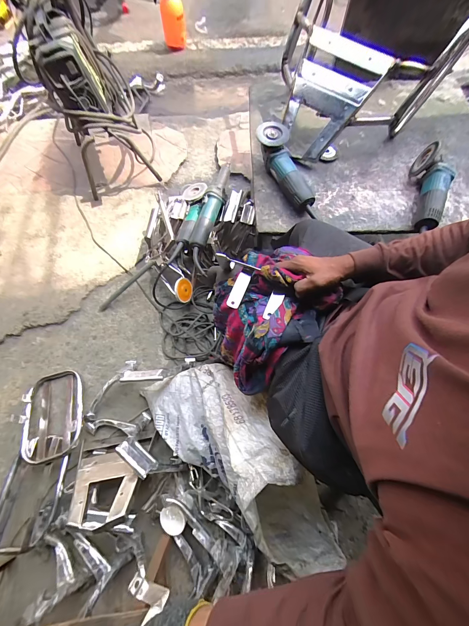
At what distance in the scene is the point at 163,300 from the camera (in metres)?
1.117

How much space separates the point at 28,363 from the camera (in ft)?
3.387

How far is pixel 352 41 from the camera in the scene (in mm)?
1106

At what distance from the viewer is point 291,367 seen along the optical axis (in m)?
0.471

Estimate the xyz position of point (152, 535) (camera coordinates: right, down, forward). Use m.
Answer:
(-0.268, 0.723, 0.844)

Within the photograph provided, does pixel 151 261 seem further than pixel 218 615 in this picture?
Yes

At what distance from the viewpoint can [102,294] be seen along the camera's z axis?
1122 mm

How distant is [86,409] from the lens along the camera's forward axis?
3.141 ft

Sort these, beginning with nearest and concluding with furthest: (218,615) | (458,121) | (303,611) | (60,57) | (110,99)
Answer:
(303,611) < (218,615) < (60,57) < (458,121) < (110,99)

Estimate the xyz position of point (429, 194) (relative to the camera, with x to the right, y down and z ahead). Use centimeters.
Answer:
(56.3, -34.1, 74.9)

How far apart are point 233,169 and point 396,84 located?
2.563 feet

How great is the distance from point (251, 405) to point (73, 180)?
1.479 m

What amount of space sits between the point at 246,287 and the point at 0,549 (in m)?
1.070

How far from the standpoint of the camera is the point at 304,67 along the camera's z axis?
86.7 cm

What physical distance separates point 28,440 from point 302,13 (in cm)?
178.9

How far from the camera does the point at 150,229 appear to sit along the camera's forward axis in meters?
1.005

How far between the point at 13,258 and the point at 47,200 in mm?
339

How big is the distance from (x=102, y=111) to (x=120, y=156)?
339 mm

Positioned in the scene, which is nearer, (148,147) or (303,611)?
(303,611)

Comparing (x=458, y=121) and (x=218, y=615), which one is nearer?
(x=218, y=615)

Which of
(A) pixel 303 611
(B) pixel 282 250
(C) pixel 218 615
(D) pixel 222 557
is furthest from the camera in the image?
(D) pixel 222 557

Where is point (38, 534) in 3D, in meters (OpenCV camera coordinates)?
(-0.590, 0.667, 0.783)

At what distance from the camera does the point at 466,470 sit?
13.7cm
